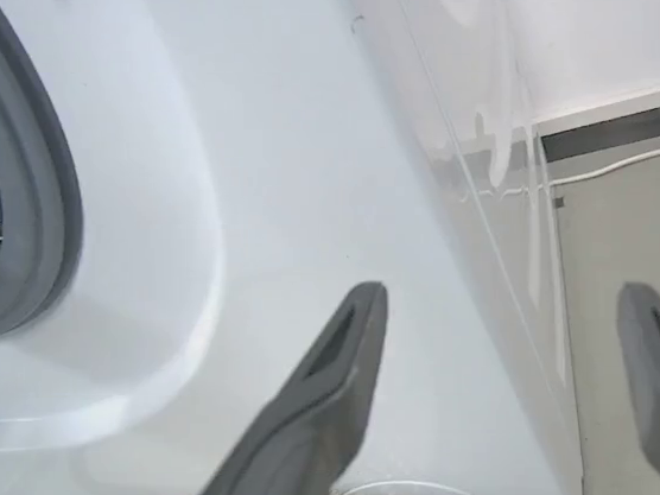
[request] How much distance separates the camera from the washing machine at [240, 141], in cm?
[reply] approx. 22.3 centimeters
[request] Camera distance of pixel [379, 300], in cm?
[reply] approx. 10.5 centimeters
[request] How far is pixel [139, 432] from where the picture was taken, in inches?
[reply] approx. 15.1 inches
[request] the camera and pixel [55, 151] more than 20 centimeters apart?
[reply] yes
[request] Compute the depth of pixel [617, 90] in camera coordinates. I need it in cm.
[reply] approx. 69.5 centimeters
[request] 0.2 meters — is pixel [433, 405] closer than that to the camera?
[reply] no
